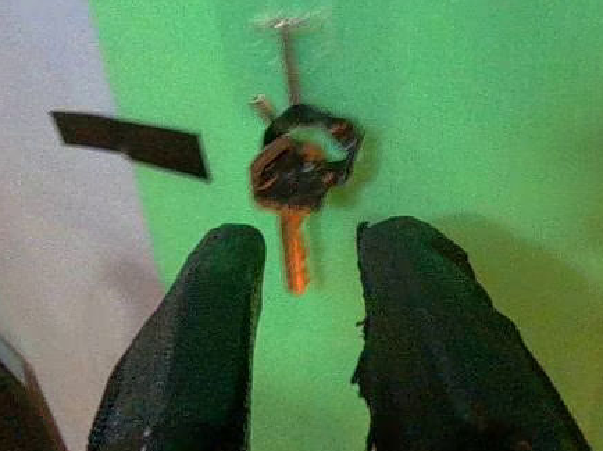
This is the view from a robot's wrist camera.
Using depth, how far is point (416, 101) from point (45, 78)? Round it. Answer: 18 centimeters.
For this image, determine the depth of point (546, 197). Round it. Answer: 10 centimeters.
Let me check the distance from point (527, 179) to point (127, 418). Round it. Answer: 8 centimeters.
